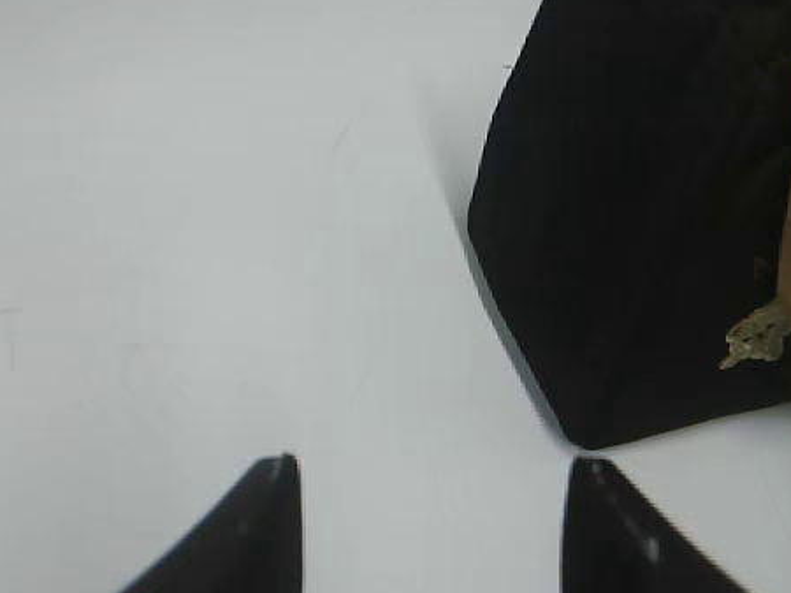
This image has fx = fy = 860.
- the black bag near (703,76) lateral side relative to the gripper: Right.
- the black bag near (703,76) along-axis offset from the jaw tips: 196 mm.
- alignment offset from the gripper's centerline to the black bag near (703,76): 92 mm to the right, 37 mm up.
